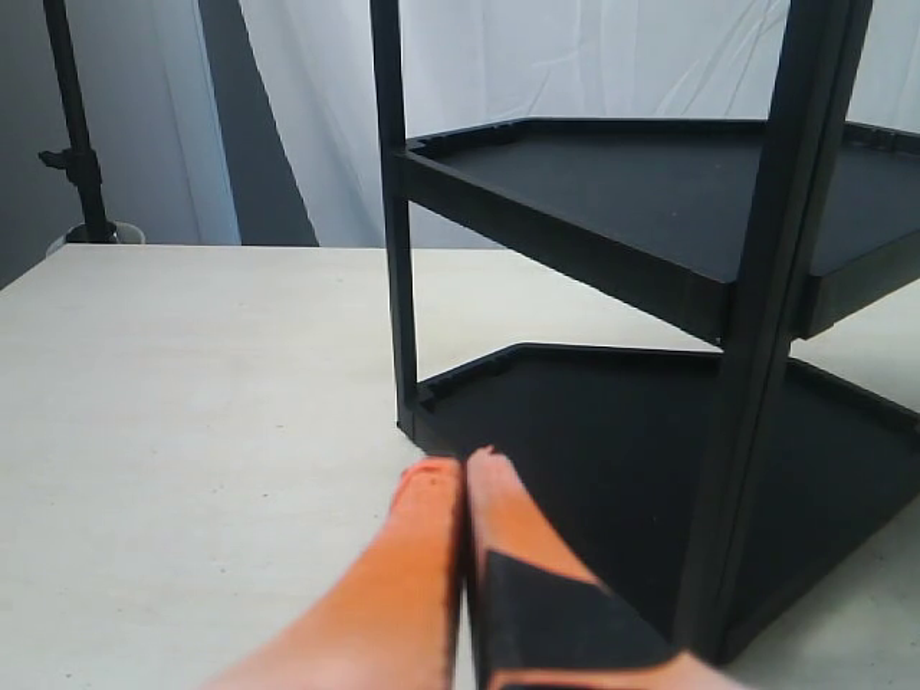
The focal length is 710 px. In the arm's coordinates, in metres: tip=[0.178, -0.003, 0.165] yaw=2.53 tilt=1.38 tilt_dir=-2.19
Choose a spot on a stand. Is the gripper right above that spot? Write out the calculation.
Stand: pixel (710, 482)
Going straight down, the gripper lands: below the picture
Gap right in the picture ≈ 0.090 m
Gap up in the picture ≈ 0.101 m
Picture right, in the arm's axes = (cos(yaw), sin(yaw)) = (cos(2.53), sin(2.53)) = (-0.819, 0.574)
Picture up, in the arm's axes = (-sin(yaw), cos(yaw)) = (-0.574, -0.819)
Move = gap right · picture right + gap up · picture up = 0.090 · (-0.819, 0.574) + 0.101 · (-0.574, -0.819) = (-0.132, -0.031) m
Target = tip + move = (0.178, -0.003) + (-0.132, -0.031) = (0.046, -0.034) m
Distance to move = √((-0.132)² + (-0.031)²) = 0.136 m
Lined up (within 0.02 m)? 0.136 ≥ 0.02, so no
